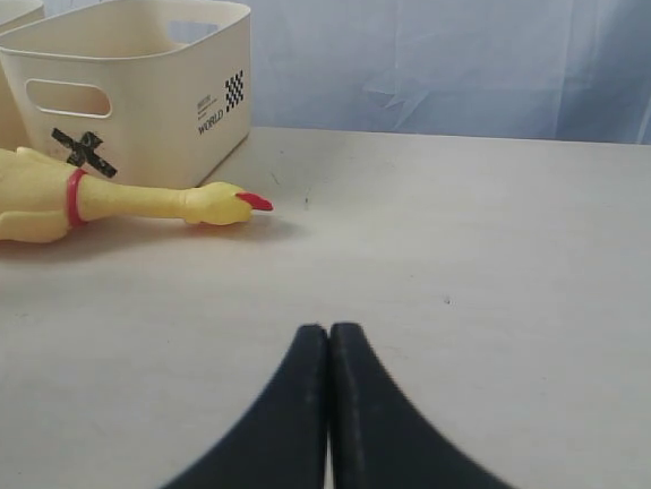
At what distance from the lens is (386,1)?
27.90 inches

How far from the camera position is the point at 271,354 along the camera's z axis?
1.238ft

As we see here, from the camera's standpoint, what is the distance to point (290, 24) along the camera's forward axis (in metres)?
0.74

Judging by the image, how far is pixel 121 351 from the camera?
0.38 metres

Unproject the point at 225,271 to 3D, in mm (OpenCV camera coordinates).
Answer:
(-80, 21, 453)

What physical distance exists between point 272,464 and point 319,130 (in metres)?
0.64

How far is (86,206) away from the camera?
464 millimetres

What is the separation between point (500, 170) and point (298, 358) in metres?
0.55

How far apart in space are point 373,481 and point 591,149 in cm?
66.6

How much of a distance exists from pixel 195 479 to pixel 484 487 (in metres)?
0.03

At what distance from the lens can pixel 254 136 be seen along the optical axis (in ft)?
2.21

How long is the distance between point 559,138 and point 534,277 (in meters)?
0.40

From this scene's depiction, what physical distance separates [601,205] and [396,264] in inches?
9.00

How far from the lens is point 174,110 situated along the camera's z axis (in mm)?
486

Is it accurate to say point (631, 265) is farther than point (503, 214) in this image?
No

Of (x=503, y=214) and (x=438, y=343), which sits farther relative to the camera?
(x=503, y=214)

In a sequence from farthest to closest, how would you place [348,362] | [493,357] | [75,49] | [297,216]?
[75,49] → [297,216] → [493,357] → [348,362]

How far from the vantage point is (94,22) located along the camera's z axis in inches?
23.97

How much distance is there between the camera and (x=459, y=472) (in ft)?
0.22

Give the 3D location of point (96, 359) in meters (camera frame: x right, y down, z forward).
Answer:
(-0.150, 0.075, 0.375)

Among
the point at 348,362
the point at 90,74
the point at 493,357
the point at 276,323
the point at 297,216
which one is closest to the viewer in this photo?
the point at 348,362

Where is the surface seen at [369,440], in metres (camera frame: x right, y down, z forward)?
(0.006, 0.026, 0.075)

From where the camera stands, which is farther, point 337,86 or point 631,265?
point 337,86
